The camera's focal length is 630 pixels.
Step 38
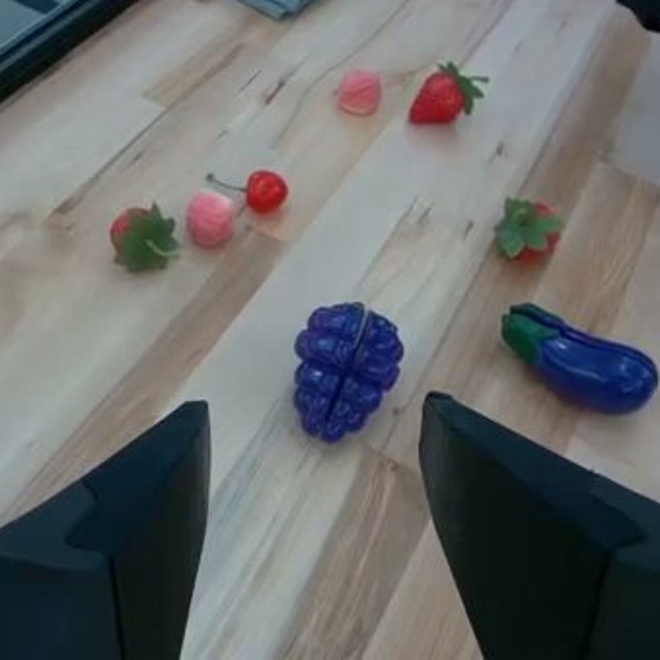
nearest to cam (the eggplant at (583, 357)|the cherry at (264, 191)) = The eggplant
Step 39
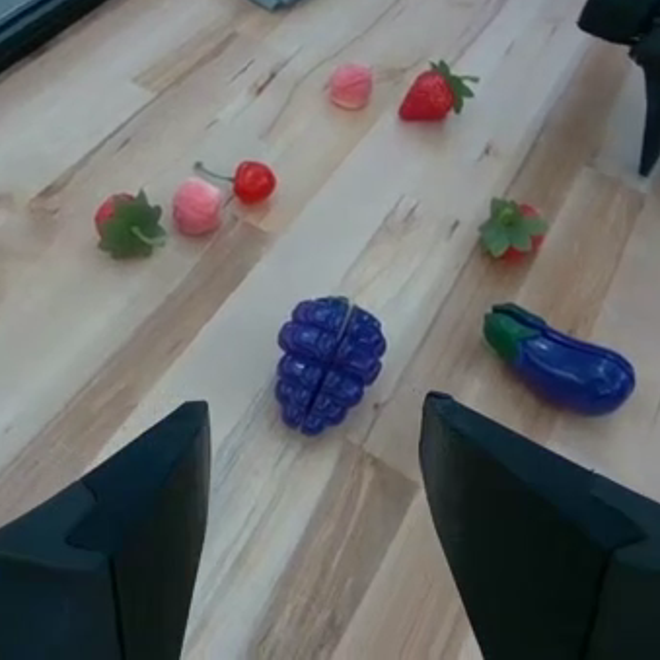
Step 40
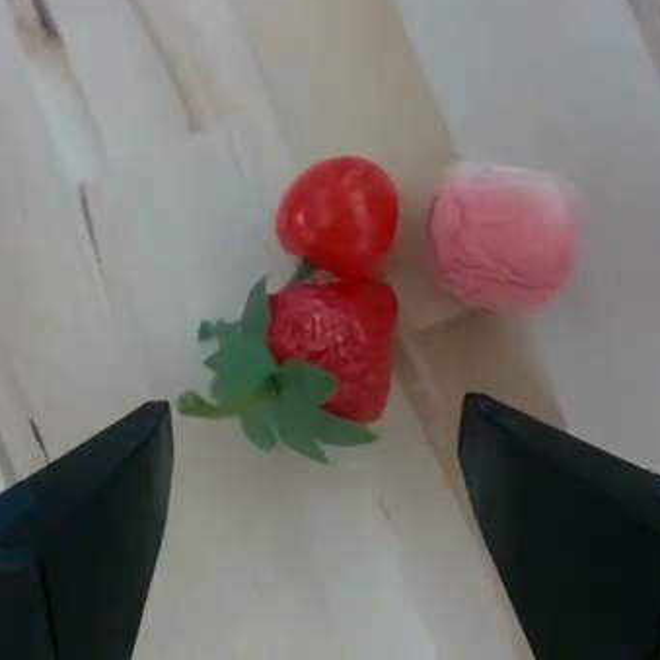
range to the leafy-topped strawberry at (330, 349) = 4.6 in
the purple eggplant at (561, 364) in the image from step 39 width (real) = 1.3 in
